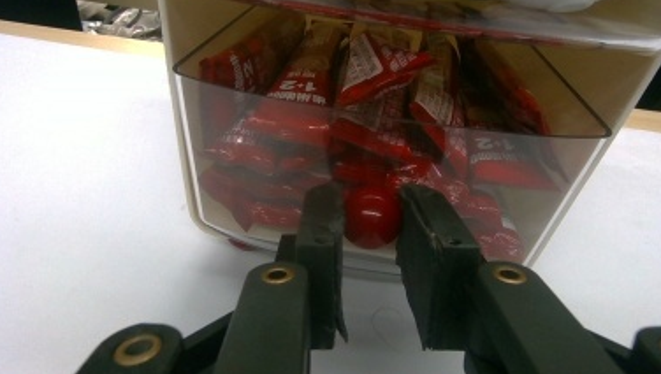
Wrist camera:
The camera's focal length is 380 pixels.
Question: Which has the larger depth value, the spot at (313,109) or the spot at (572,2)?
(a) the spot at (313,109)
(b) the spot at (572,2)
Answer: (a) the spot at (313,109)

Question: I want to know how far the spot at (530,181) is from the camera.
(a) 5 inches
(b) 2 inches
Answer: (a) 5 inches

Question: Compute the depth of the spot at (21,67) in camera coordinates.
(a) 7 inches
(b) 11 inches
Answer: (b) 11 inches

